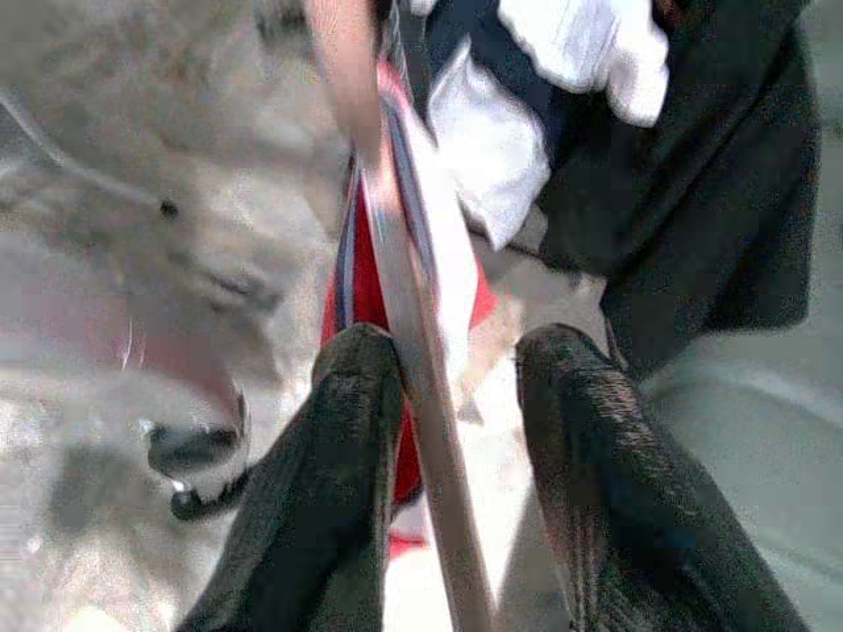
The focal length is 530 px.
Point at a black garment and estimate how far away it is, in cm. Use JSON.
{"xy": [689, 210], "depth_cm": 42.5}
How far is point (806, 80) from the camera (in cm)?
35.3
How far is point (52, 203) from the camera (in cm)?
100.1
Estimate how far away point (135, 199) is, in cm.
104.0
